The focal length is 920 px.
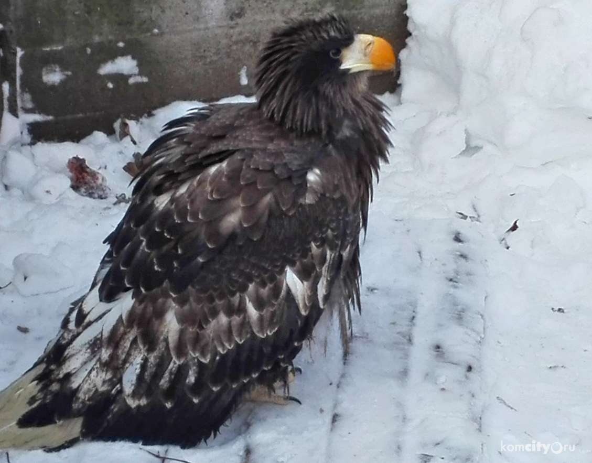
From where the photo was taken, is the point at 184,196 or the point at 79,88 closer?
the point at 184,196

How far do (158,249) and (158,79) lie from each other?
2410 mm

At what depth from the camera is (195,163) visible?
3.83m

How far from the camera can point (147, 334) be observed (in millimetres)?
3635

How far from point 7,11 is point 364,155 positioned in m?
2.65

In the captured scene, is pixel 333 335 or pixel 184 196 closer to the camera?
pixel 184 196

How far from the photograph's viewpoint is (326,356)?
4.38 metres

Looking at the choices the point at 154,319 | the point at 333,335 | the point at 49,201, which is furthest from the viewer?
the point at 49,201

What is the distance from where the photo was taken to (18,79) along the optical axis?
5.68 metres

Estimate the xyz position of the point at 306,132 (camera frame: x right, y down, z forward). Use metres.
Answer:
(0.04, -0.42, 3.93)

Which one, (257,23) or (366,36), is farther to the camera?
(257,23)

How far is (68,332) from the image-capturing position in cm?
382

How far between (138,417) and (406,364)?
1297 mm

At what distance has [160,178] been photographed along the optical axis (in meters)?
3.89

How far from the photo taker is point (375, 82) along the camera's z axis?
6039mm

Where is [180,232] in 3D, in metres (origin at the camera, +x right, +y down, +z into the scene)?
(-0.46, 0.00, 3.66)

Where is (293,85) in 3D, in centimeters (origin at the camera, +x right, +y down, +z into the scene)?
(-1, -62, 392)

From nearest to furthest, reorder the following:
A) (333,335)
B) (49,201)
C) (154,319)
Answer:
(154,319) < (333,335) < (49,201)

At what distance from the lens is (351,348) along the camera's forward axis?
4.41m

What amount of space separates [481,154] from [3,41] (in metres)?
2.95

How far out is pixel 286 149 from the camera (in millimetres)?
3854

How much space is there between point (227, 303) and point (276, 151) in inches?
26.3

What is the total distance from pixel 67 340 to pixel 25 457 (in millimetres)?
518
